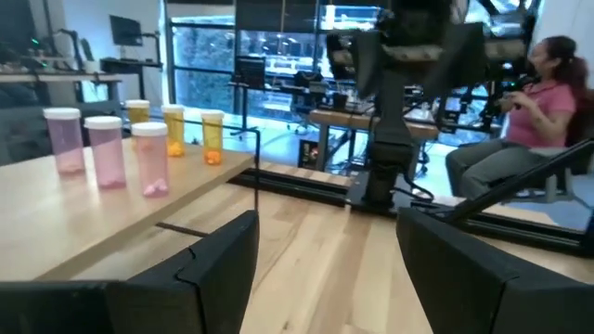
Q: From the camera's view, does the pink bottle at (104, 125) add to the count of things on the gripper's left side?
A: yes
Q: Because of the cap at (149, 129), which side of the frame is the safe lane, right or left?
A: right
